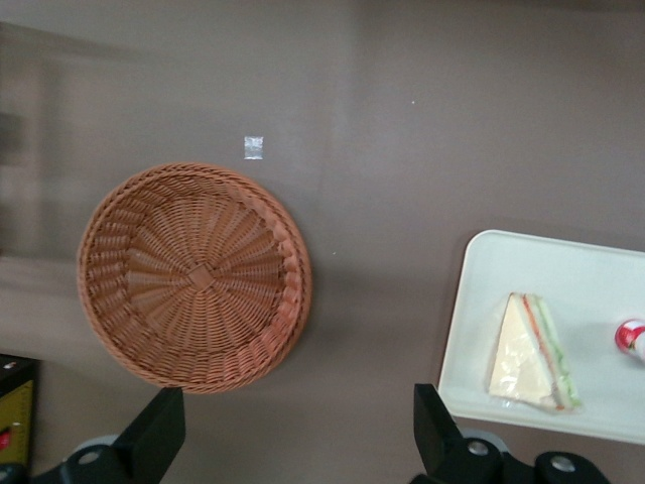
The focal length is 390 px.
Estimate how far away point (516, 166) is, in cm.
51.6
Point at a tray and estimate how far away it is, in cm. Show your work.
Location: (485, 303)
Opposite edges: (539, 428), (567, 241)
Size in pixels = √((567 - 539)² + (428 - 241)²) = 189 px
True size ≈ 26.8 cm
Depth = focal length × true size / size in pixels = 390 × 26.8 / 189 = 55.3 cm
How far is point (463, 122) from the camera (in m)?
0.511
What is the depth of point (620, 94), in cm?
50.3
